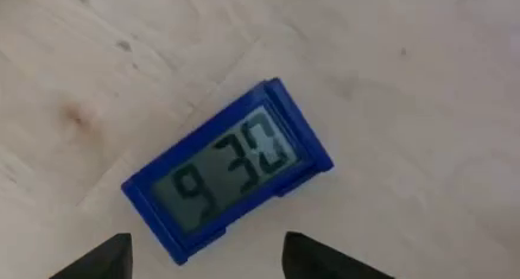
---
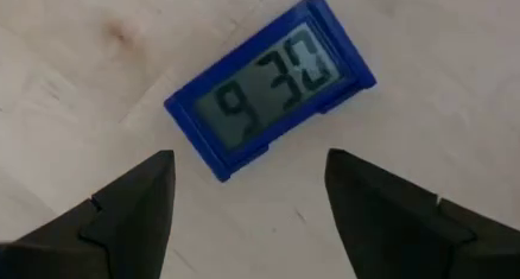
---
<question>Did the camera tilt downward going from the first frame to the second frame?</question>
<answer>yes</answer>
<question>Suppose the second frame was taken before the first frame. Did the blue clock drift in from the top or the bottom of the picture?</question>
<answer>the top</answer>
